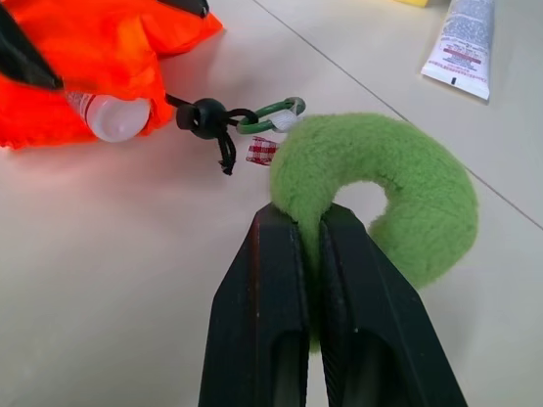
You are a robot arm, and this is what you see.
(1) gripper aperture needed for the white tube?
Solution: roughly 33 mm
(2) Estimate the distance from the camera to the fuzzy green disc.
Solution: roughly 92 mm
